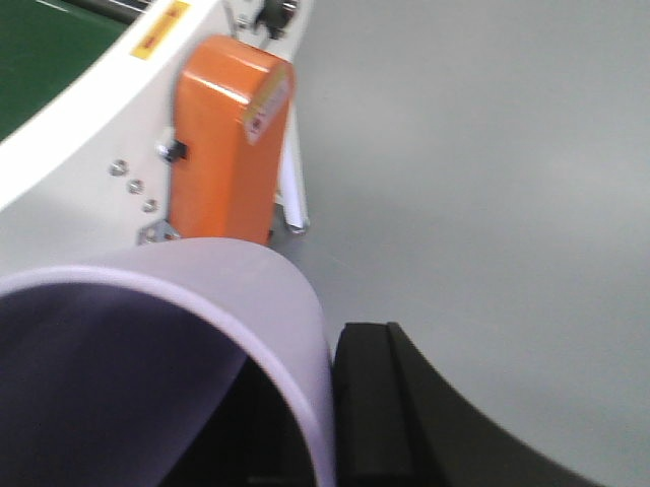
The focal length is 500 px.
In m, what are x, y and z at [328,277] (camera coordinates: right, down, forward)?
(0.012, 0.125, 1.255)

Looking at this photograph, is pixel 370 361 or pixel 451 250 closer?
pixel 370 361

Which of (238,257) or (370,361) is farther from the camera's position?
(238,257)

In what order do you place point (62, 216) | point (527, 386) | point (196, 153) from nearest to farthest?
point (62, 216) → point (196, 153) → point (527, 386)

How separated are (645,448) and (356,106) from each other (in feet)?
3.557

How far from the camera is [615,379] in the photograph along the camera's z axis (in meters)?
1.135

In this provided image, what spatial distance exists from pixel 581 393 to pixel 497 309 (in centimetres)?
24.7

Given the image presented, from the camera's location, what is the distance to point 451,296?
1224mm

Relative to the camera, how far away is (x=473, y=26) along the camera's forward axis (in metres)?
1.567

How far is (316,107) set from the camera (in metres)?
1.457

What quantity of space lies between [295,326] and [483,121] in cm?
142.8

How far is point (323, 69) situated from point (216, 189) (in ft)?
3.419

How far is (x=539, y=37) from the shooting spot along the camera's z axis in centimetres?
155.0

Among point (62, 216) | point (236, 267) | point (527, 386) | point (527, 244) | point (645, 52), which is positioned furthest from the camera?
point (645, 52)

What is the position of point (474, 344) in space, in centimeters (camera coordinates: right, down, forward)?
(35.3, 27.4, 117.7)

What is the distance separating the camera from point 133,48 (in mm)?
506

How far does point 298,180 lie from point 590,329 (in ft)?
2.511

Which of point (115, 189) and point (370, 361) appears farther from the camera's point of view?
point (115, 189)

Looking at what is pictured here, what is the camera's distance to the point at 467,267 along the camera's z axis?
1252 millimetres

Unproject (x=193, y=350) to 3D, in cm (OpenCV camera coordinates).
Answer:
(-4.2, 4.0, 16.3)

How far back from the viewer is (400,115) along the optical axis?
1437 millimetres

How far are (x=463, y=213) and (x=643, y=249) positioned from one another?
44.2 centimetres

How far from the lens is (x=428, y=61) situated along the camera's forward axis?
1516 mm
